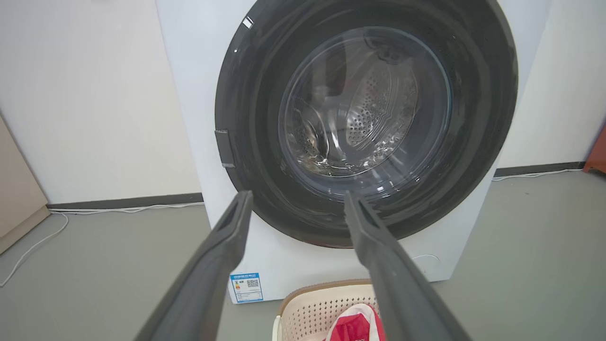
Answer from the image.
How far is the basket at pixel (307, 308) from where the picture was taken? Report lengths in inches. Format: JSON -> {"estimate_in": 20.8}
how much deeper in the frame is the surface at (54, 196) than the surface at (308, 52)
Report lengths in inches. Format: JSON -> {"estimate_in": 27.9}
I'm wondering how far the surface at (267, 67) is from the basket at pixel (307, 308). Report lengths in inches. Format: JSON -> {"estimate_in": 19.7}
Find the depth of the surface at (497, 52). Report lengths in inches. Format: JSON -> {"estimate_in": 13.3}
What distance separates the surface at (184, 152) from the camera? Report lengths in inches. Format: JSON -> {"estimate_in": 40.0}
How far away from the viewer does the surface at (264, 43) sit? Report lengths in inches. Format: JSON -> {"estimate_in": 12.5}
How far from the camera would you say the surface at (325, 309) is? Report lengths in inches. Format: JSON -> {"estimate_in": 21.3}
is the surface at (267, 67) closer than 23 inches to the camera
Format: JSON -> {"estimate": true}
